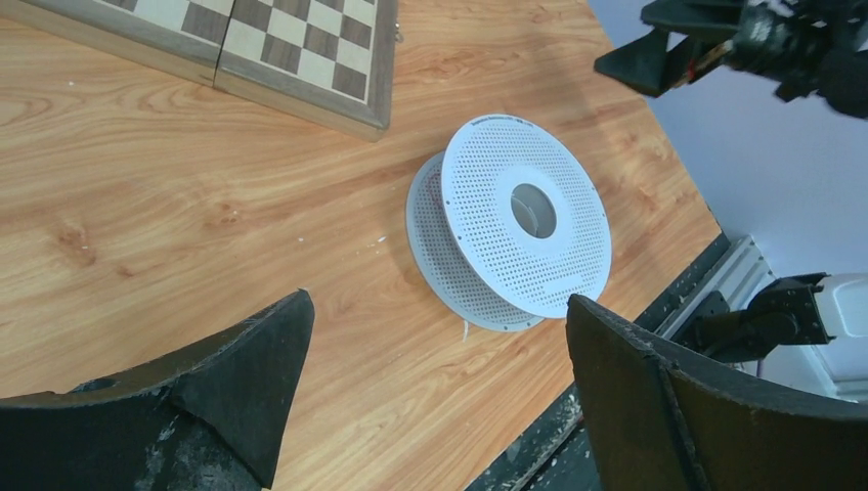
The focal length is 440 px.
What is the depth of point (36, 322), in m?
0.25
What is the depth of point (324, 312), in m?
0.34
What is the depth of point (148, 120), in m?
0.32
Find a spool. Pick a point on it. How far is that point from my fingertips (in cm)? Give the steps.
Where the fingertips would meet: at (437, 301), depth: about 14.9 cm
Spool: at (508, 224), depth: about 37.9 cm
Forward = object depth - fingertip depth = 37.9 - 14.9 = 23.0 cm
Right of the fingertips: about 5.8 cm
Down from the fingertips: about -3.9 cm
Distance = sqrt(forward^2 + right^2 + down^2) = sqrt(23.0^2 + 5.8^2 + (-3.9)^2) = 24.0 cm
